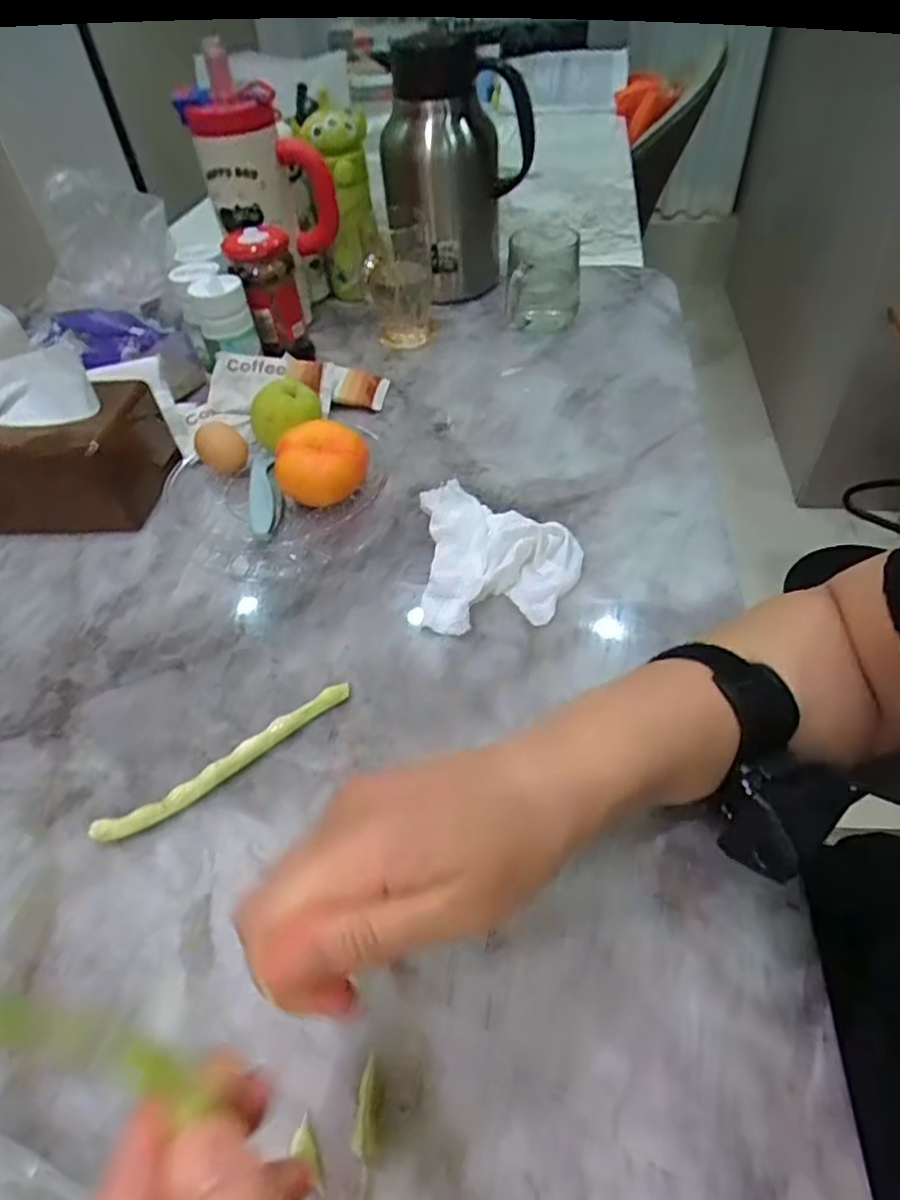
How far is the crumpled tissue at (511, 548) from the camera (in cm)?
48.3
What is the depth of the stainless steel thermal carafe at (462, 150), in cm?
72.5
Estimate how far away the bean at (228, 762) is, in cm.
37.6
